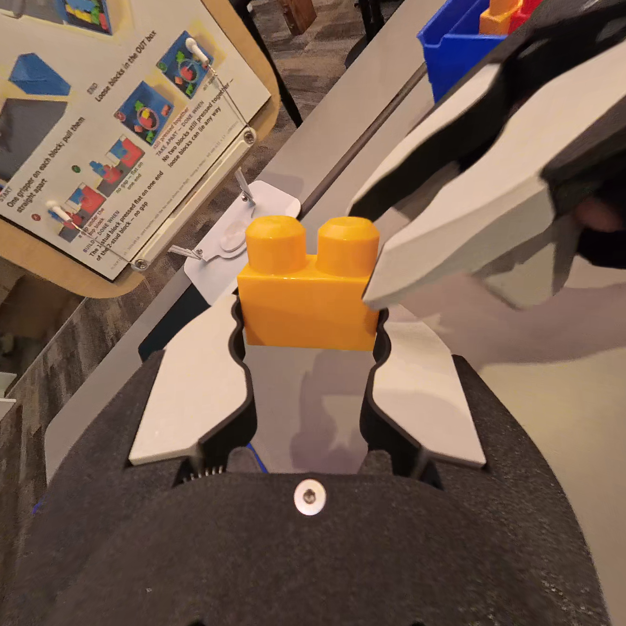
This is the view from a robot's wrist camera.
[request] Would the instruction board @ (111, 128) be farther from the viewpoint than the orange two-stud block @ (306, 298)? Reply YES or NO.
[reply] YES
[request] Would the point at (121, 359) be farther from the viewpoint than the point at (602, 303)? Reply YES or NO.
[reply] YES
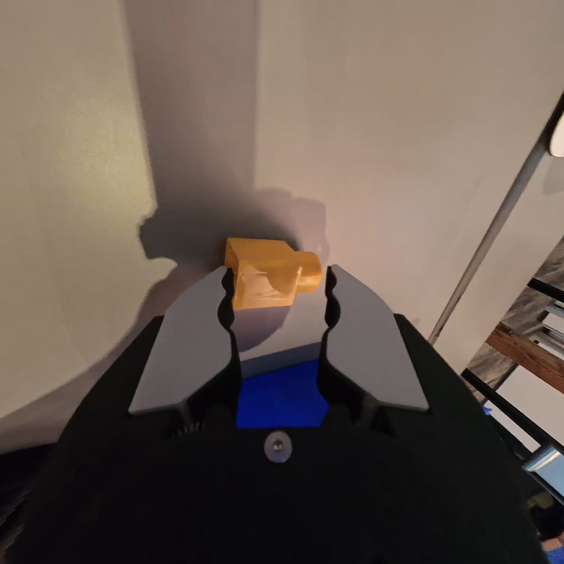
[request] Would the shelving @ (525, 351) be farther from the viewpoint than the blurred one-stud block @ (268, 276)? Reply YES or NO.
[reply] YES
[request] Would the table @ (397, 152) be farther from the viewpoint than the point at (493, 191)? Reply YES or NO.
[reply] NO
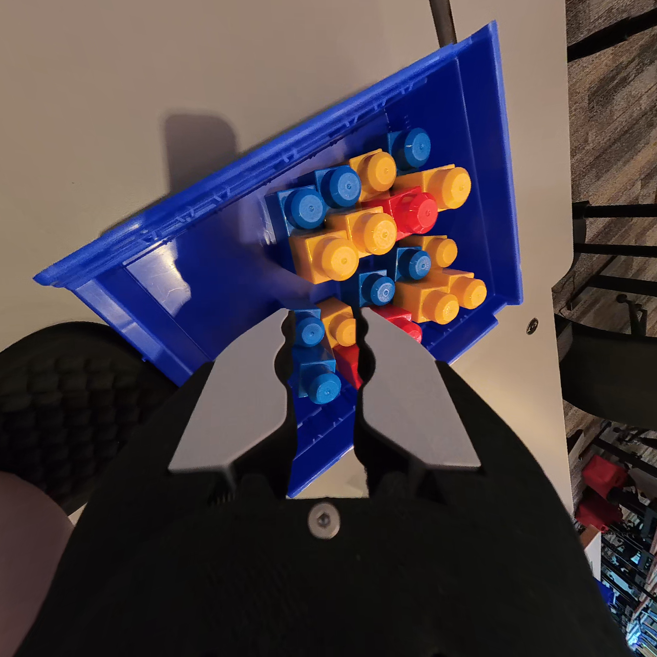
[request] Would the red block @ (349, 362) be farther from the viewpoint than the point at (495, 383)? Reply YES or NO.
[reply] NO
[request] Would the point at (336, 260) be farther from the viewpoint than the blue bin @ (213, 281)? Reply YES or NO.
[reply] NO
